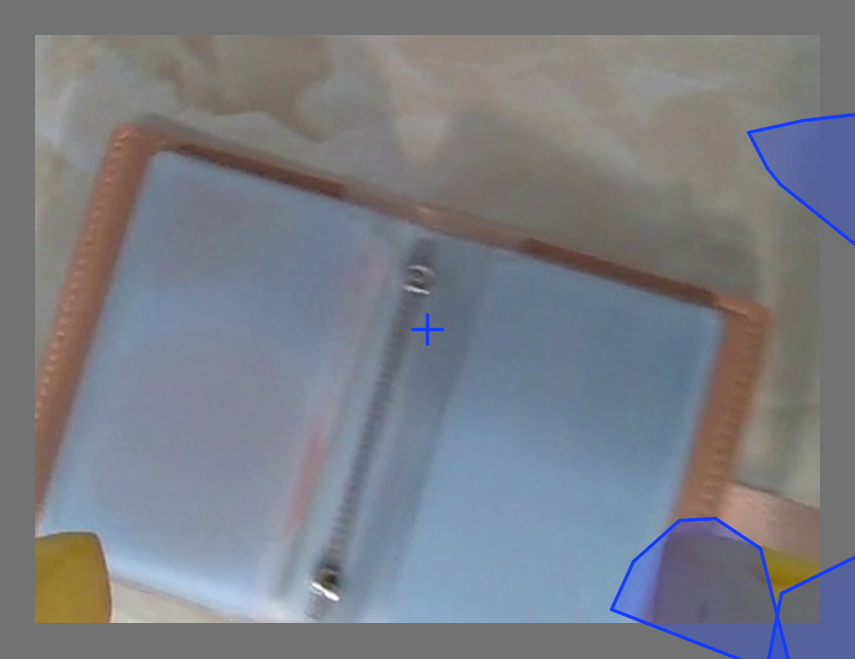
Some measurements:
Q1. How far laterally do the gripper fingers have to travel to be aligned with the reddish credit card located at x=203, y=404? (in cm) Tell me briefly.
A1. 4.0cm left or so.

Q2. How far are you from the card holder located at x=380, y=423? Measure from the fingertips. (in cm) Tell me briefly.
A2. 9.1cm away.

